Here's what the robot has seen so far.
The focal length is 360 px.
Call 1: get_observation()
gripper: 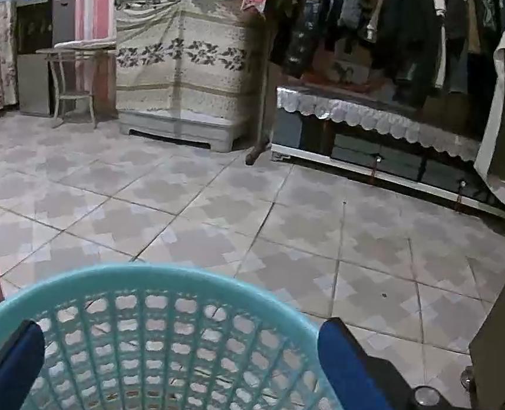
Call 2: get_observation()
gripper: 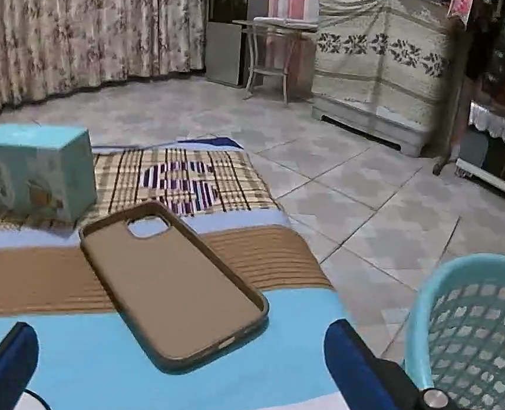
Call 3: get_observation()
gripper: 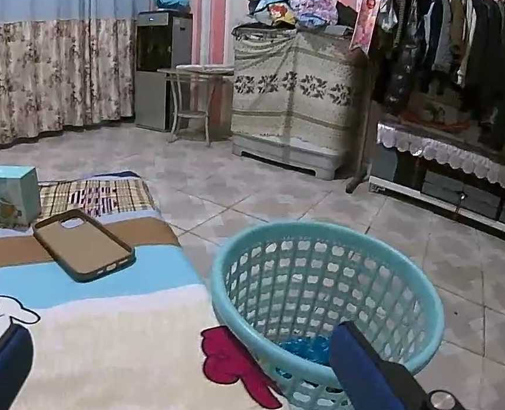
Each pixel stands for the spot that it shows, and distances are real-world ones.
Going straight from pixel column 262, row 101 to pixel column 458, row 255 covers 1.46 m.
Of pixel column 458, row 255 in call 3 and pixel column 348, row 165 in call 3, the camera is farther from pixel column 348, row 165 in call 3.
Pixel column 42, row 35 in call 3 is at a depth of 2.19 m.
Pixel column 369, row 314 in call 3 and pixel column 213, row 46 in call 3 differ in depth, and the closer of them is pixel column 369, row 314 in call 3.
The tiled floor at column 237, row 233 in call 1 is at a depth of 1.30 m.
